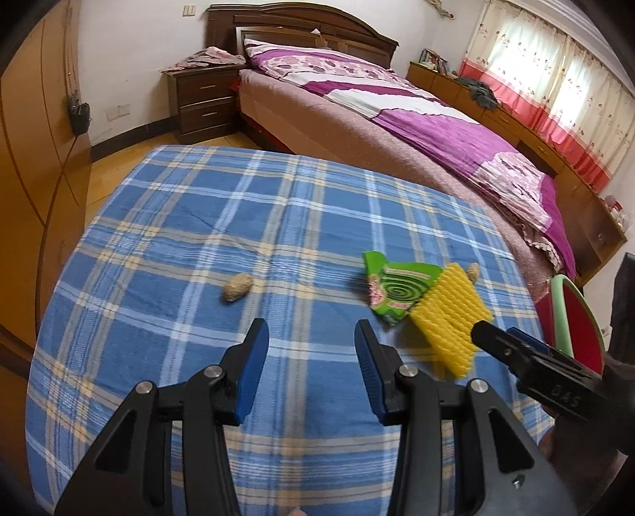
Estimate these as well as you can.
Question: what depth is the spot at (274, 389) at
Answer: 139mm

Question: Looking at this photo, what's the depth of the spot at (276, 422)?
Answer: 126mm

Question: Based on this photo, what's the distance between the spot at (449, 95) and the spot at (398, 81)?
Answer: 1076mm

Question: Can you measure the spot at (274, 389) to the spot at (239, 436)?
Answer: 40mm

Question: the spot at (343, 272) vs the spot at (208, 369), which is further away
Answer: The spot at (343, 272)

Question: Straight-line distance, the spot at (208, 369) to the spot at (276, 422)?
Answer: 80mm

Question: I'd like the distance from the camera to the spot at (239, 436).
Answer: 115mm

